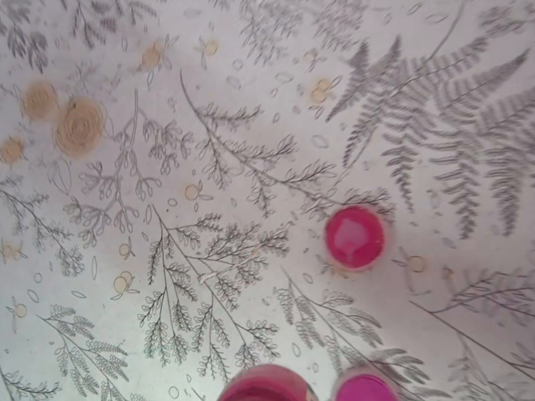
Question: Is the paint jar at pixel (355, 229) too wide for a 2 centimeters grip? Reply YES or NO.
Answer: YES

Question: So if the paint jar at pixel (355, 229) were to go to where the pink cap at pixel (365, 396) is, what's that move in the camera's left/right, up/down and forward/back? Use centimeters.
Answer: 0.2 centimeters right, 7.6 centimeters down, 1.1 centimeters back

